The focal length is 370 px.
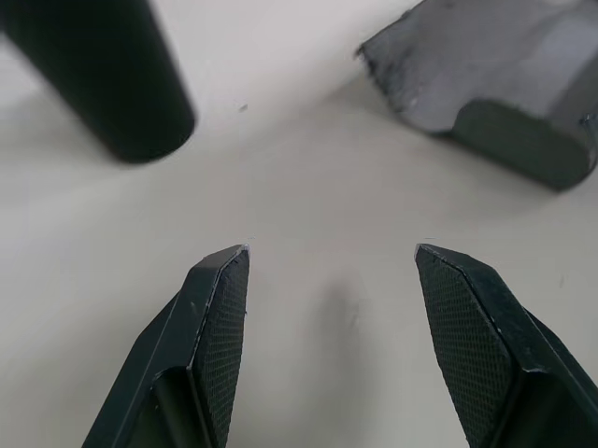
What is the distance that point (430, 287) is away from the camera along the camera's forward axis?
0.309ft

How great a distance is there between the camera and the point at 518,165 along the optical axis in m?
0.162

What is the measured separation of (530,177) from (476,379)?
12.3 centimetres

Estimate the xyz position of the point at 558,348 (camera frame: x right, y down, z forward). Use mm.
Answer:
(43, 21, 61)

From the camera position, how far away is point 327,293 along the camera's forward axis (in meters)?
0.130

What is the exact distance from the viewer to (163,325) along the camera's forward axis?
0.065 meters

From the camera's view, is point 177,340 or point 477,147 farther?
point 477,147

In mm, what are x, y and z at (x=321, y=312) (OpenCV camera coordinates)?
(8, 30, 127)

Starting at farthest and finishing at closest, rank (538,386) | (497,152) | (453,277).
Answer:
(497,152), (453,277), (538,386)

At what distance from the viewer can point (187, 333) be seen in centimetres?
6.3

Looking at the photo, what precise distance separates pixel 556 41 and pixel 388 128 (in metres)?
0.090

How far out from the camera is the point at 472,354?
70 millimetres

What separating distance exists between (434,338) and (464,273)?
0.024 metres

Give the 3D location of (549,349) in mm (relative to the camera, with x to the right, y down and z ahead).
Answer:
(41, 21, 60)

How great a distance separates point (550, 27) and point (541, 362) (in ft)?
0.653

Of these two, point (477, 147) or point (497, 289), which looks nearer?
point (497, 289)

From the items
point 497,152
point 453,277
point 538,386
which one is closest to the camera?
point 538,386

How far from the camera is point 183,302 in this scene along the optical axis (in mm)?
68

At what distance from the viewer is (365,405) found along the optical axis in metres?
0.101

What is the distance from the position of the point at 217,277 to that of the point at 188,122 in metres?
0.158

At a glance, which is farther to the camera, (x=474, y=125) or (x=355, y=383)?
(x=474, y=125)

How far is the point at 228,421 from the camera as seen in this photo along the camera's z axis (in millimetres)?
73

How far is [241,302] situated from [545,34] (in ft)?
0.662
